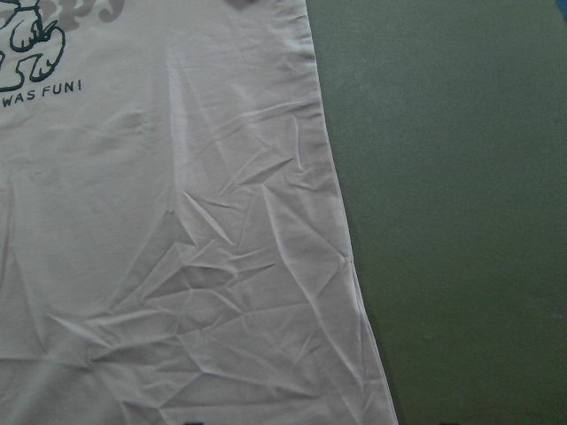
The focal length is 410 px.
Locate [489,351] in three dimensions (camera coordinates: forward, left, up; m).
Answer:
(0.229, -0.115, -0.079)

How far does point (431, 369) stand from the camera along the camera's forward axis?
0.230m

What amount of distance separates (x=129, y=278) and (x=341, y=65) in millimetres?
214

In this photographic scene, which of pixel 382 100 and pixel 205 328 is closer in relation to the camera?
pixel 205 328

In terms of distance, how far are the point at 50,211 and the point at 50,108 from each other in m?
0.089

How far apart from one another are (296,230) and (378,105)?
10.8 cm

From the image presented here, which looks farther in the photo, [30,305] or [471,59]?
[471,59]

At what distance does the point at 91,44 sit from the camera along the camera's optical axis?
1.121 ft

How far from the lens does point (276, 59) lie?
0.312 m

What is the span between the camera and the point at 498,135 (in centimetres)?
27.1

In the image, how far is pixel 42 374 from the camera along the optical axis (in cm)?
25.4

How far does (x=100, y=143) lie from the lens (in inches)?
12.11

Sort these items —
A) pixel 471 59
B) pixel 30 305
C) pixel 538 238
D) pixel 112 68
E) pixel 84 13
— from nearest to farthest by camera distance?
pixel 538 238, pixel 30 305, pixel 471 59, pixel 112 68, pixel 84 13

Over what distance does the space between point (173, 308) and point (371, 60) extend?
22.4cm

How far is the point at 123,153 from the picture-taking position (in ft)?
0.991

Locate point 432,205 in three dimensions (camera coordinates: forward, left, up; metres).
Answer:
(0.261, -0.094, 0.003)

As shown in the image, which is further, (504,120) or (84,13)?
(84,13)

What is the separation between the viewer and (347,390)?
23.1 centimetres

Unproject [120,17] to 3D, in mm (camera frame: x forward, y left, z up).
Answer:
(348, 139, 165)

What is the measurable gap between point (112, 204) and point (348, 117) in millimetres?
178

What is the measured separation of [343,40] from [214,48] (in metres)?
0.100

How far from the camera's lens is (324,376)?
0.235 metres

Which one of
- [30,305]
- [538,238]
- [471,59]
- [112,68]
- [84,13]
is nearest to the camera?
[538,238]
